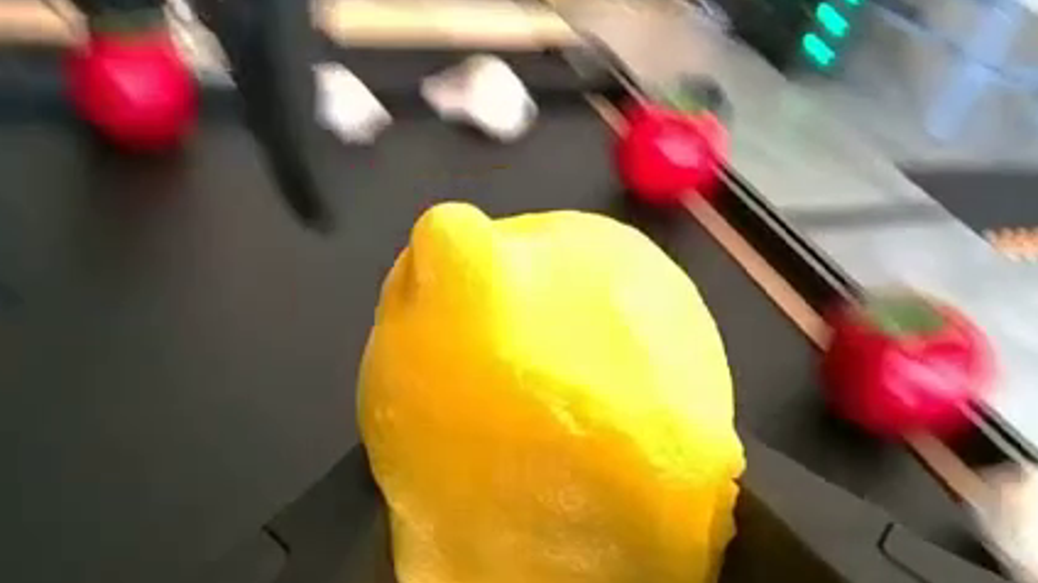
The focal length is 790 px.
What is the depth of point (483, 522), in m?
0.08
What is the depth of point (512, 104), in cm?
55.9
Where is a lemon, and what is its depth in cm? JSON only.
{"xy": [547, 417], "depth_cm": 7.7}
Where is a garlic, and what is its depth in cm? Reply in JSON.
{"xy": [478, 94], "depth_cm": 55.4}
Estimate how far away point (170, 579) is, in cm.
27.2
